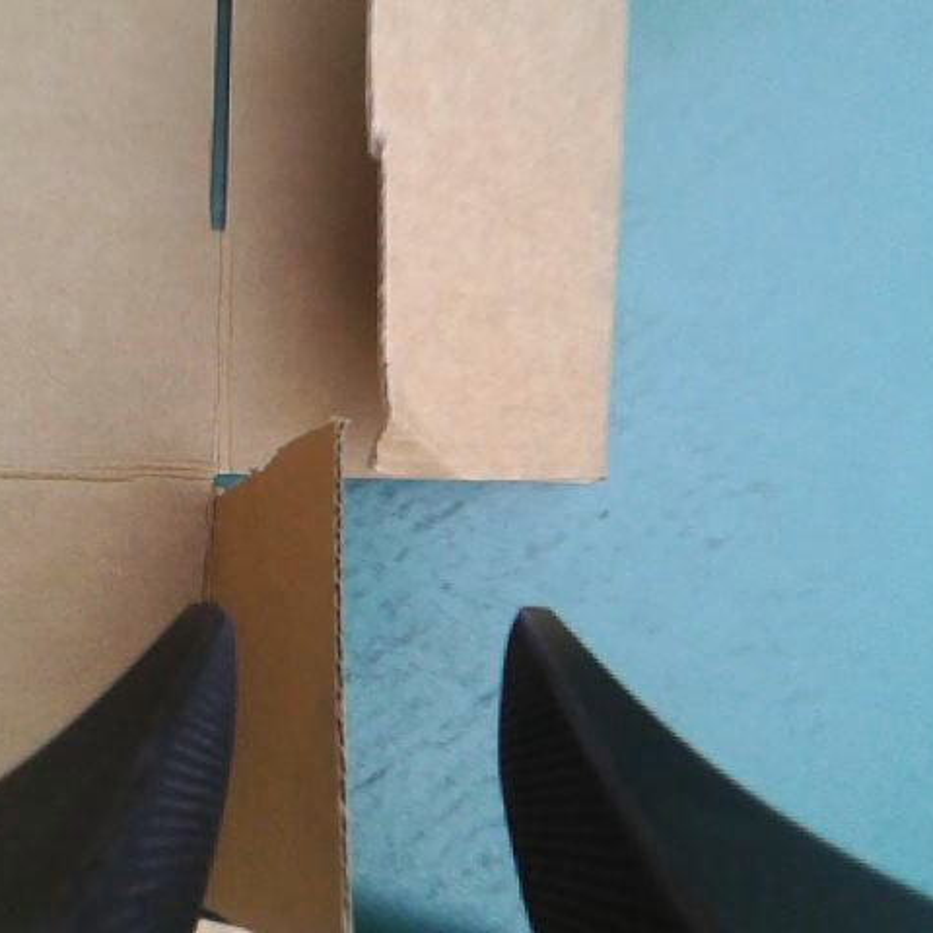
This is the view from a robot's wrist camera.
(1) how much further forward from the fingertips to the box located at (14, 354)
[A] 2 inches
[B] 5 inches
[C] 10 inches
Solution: [B] 5 inches
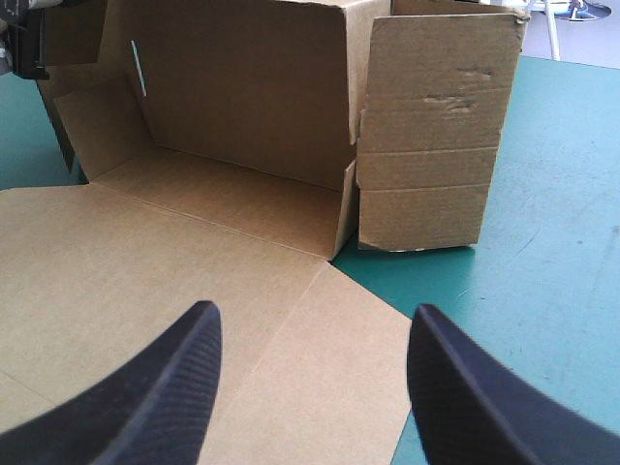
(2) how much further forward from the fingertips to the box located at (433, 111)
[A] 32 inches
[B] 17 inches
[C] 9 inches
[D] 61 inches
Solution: [C] 9 inches
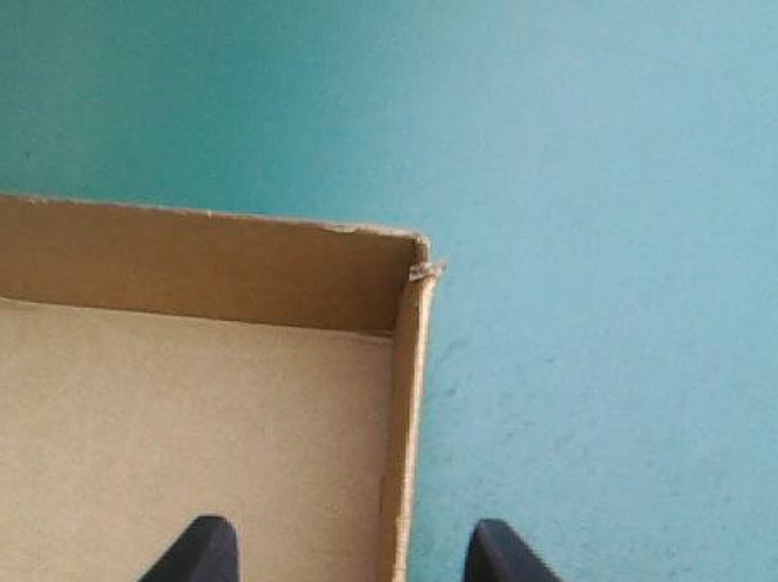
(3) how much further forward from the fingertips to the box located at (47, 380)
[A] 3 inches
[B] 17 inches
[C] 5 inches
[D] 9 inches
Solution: [D] 9 inches
